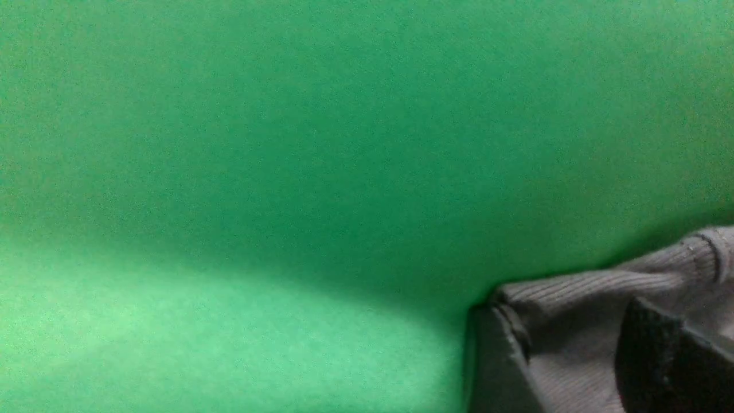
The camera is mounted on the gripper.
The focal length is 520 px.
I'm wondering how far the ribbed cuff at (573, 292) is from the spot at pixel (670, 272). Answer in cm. 3.2 centimetres
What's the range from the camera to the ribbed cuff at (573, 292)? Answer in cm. 11.2 centimetres
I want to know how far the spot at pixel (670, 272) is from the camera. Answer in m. 0.126 metres
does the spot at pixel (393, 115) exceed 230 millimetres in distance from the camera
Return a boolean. False
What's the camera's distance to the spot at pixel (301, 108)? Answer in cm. 9.2 centimetres
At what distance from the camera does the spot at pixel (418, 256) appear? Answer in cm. 10.7 centimetres
